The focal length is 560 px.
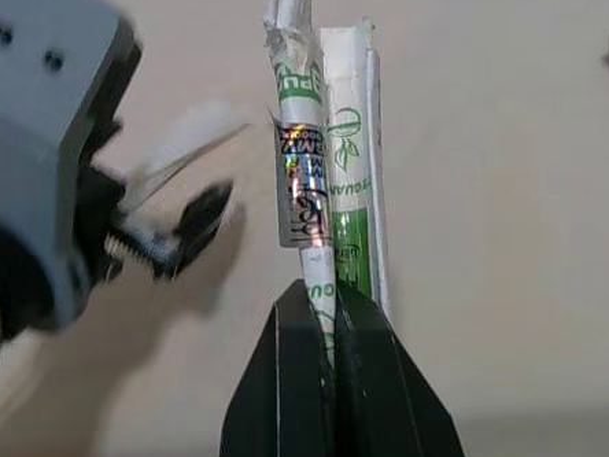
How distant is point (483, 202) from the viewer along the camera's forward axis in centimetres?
27.7

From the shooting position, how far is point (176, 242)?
0.240 metres

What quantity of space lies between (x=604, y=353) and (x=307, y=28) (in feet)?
0.572

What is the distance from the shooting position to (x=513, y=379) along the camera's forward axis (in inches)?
8.64

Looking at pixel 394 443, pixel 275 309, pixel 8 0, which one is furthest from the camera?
pixel 8 0

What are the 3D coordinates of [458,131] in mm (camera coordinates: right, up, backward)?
(85, 54, -312)

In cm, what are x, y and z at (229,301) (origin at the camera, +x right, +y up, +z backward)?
(-3.8, -3.7, -28.1)

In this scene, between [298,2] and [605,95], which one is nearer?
[298,2]

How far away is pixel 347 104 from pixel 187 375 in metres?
0.184

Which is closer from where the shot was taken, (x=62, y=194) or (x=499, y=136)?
(x=62, y=194)

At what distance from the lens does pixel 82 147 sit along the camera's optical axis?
175 millimetres

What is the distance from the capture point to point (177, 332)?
11.03 inches

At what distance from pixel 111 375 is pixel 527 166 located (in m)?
0.236

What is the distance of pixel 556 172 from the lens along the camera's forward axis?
27.7 cm

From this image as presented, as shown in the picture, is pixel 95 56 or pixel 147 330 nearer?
pixel 95 56

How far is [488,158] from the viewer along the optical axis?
11.56 inches

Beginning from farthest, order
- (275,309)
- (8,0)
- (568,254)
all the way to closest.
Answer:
(568,254) > (8,0) > (275,309)

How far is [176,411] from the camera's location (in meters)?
0.256

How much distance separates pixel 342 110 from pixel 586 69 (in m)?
0.250

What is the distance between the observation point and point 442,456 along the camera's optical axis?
6.7cm

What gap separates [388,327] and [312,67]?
0.192ft

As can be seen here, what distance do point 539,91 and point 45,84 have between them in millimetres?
261

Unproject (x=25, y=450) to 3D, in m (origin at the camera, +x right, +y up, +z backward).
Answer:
(-0.142, -0.113, -0.272)
